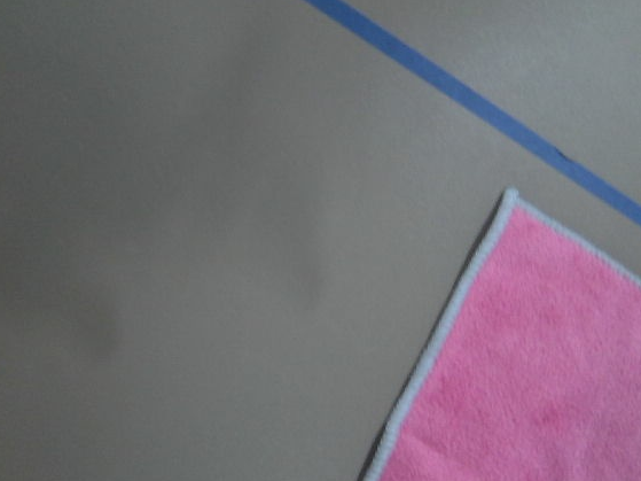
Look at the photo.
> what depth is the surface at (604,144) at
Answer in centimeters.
Roughly 28.8 centimeters from the viewpoint.
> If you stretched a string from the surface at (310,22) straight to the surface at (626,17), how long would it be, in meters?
Around 0.182 meters, point to point.
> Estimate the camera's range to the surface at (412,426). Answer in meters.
Roughly 0.252 meters.
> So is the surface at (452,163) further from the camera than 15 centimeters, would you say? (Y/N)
Y.
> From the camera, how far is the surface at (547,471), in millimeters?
The camera is 269 millimeters from the surface at (547,471).
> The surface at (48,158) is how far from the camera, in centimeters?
It's about 21.1 centimeters away.
